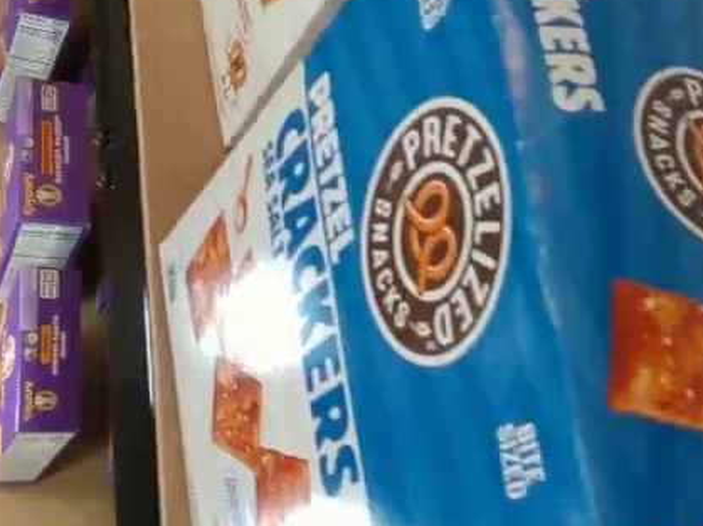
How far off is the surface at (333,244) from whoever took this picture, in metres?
0.251 m
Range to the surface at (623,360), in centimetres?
17.2 cm
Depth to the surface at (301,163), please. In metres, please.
0.269 m
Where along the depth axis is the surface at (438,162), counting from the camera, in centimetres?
21.4 cm
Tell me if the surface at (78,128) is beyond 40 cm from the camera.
yes
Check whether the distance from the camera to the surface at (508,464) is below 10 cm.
no
